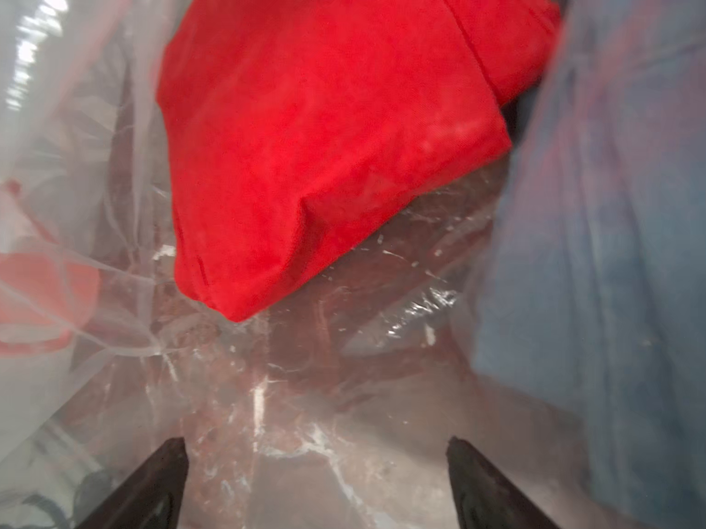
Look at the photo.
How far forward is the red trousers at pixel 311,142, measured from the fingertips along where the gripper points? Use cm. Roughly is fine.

12

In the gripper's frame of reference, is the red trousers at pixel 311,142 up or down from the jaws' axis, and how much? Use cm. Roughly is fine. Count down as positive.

-7

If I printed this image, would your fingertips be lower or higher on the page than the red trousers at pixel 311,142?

lower

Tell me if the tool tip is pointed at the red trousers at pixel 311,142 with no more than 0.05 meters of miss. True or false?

false

